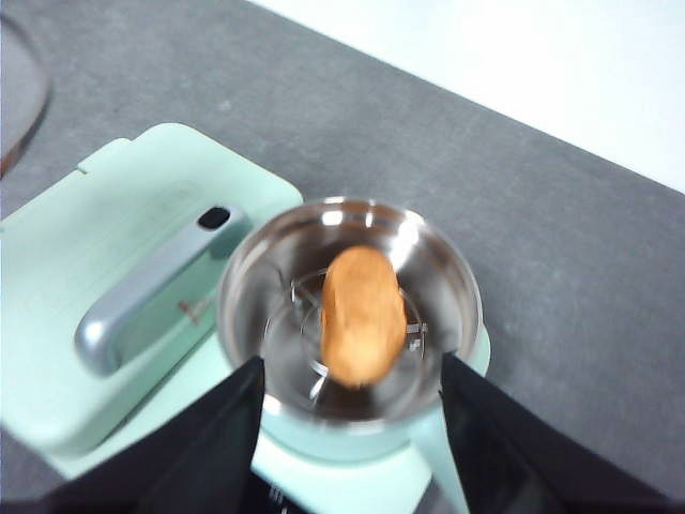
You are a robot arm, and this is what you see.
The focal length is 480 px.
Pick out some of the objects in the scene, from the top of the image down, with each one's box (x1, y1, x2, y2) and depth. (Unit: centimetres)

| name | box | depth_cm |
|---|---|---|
| mint green toy stove | [0, 124, 431, 513] | 35.2 |
| metal pot | [216, 197, 484, 462] | 32.2 |
| orange toy food | [321, 246, 407, 388] | 27.8 |

